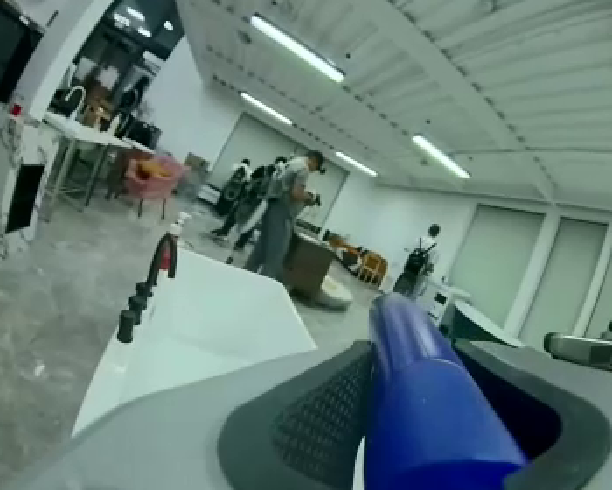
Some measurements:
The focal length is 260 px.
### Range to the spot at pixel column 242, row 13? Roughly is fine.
I'd say 112 inches.

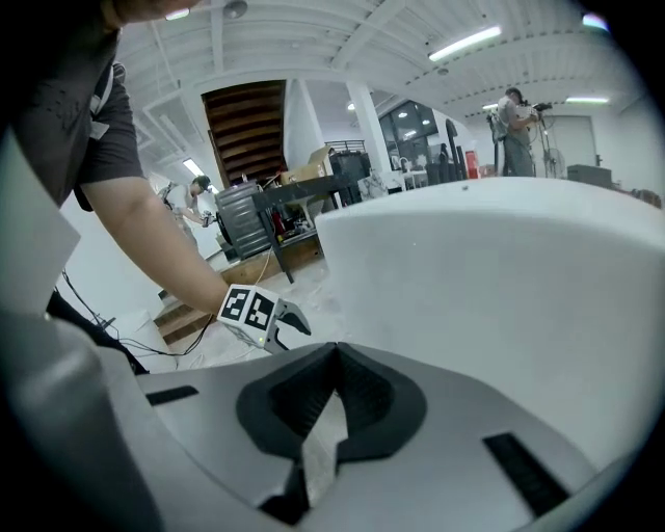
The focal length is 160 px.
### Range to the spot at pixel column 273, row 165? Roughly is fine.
I'd say 116 inches.

